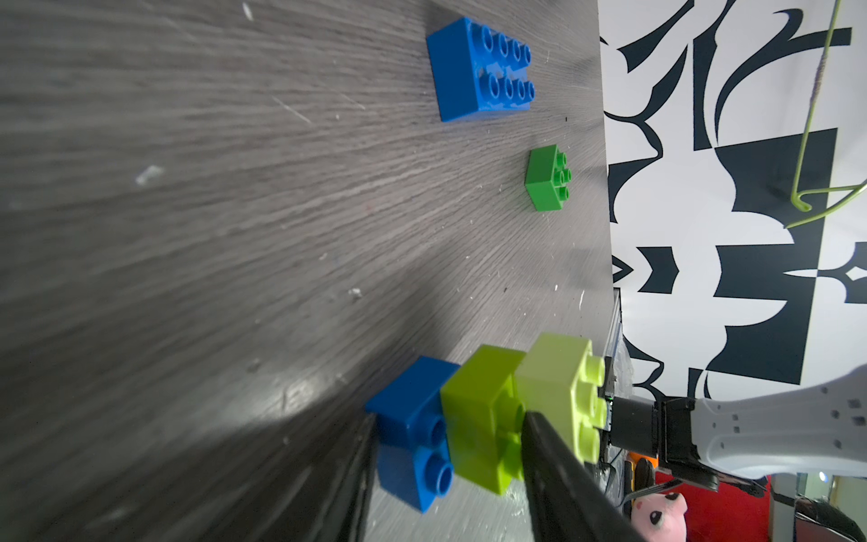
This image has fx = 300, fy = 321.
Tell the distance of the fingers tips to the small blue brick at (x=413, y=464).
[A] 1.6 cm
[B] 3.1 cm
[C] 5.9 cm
A
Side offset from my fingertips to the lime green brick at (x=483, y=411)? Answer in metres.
0.012 m right
